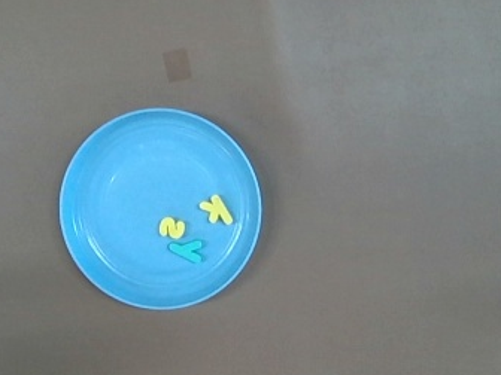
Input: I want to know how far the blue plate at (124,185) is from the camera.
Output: 57.9 cm
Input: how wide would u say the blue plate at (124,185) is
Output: 20.0 cm
